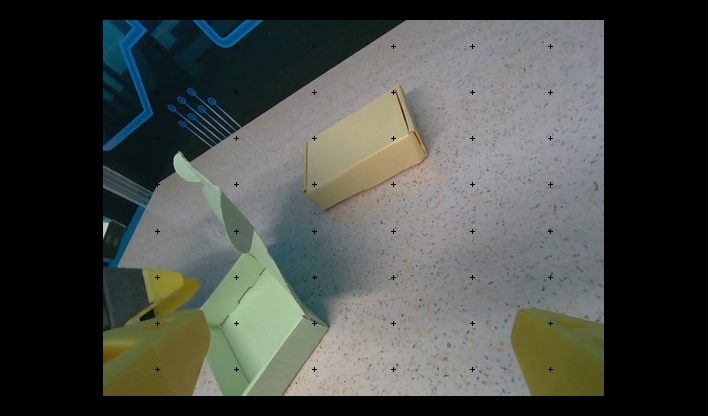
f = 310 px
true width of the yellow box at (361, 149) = 15 cm.
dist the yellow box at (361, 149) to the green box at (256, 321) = 24 cm.
